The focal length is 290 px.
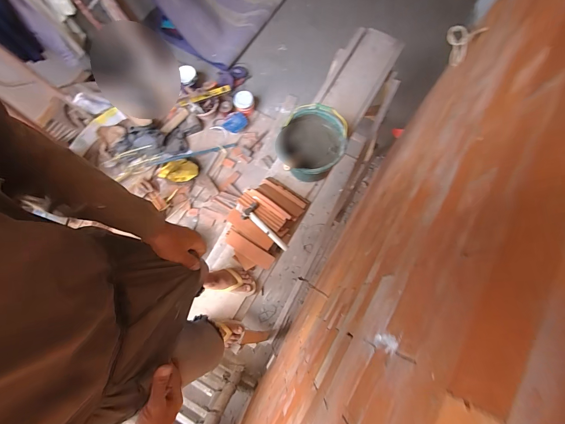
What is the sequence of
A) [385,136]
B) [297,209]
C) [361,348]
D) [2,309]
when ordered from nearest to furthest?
[2,309] → [361,348] → [297,209] → [385,136]

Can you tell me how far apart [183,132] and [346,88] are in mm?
1564

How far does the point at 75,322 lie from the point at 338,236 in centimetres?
215.9

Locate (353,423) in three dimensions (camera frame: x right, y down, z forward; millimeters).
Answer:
(83, 247, 340)

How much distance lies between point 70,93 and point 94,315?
2.545 meters

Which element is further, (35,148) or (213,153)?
(213,153)

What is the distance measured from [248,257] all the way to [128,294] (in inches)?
33.08

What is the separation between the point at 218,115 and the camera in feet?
8.667

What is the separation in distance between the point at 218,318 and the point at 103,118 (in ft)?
6.961

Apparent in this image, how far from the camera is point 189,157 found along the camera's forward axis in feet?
8.370

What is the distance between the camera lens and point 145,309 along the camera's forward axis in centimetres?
45.6

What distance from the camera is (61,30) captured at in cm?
211.9

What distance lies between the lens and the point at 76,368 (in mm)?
285

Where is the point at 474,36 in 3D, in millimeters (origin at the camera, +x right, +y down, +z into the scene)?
(736, -674, 1116)

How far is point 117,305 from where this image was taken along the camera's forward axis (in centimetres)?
39.8

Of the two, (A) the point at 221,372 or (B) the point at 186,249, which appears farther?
(A) the point at 221,372

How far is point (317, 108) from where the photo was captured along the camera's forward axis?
4.281 ft

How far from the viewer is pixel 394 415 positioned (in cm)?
27.1

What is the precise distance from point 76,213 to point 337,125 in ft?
3.572

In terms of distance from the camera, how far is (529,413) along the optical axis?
0.505ft

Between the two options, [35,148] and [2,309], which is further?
[35,148]

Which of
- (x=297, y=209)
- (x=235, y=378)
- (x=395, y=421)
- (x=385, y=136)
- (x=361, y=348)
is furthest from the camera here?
(x=385, y=136)

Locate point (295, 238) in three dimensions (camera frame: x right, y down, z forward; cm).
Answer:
(10.8, 22.0, 240.7)
